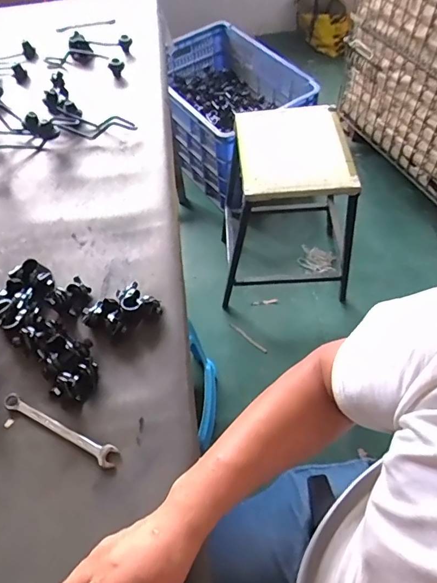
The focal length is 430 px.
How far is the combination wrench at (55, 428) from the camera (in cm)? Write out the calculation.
Opposite edges: (4, 405), (114, 463)
Real size across the line of sight ≈ 15.3 cm
Size in pixels = √((114 − 4)² + (463 − 405)²) = 124 px
Distance = focal length × real size ÷ size in pixels = 430 × 15.3 ÷ 124 = 53.1 cm
